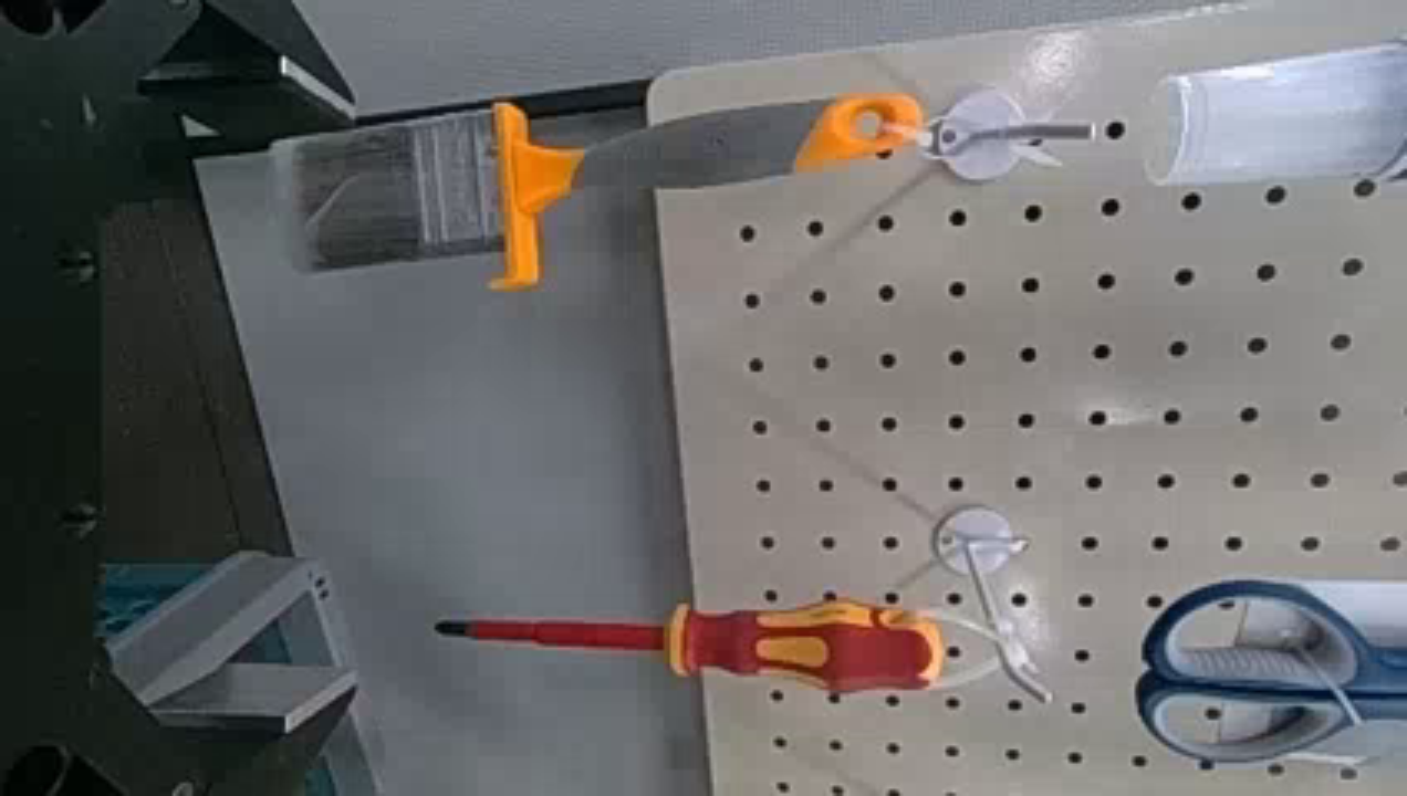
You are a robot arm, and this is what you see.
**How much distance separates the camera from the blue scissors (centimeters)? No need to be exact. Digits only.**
23

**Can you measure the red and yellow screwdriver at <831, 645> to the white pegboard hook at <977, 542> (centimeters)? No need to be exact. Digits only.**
11

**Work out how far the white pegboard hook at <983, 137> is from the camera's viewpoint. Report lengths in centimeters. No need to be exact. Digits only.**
27

